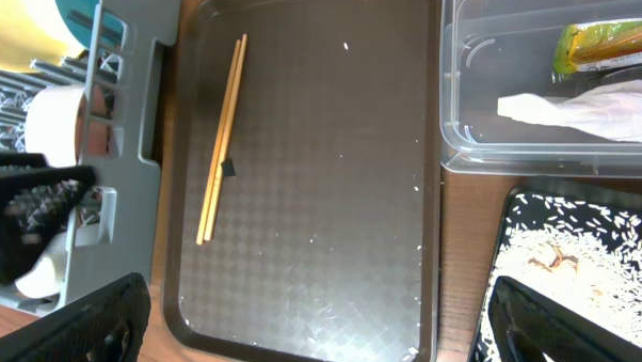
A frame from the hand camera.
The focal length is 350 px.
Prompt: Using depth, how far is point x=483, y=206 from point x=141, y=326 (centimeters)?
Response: 28.3 centimeters.

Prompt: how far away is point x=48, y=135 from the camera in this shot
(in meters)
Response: 0.324 meters.

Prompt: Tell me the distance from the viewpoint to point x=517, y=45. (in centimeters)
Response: 30.0 centimeters.

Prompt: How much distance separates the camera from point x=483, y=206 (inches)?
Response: 11.9 inches.

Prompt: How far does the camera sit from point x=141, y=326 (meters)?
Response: 0.093 meters.

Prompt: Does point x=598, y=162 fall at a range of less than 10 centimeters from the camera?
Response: Nope.

